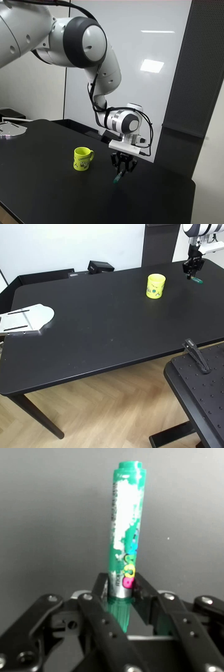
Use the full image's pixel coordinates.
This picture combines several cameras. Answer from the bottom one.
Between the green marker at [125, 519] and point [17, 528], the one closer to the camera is the green marker at [125, 519].
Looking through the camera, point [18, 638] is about 90 millimeters away.
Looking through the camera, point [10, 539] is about 193 millimeters away.
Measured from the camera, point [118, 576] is 154 millimeters away.
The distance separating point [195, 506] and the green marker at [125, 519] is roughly 97 millimeters.
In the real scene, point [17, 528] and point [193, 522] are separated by 156 millimeters, point to point.
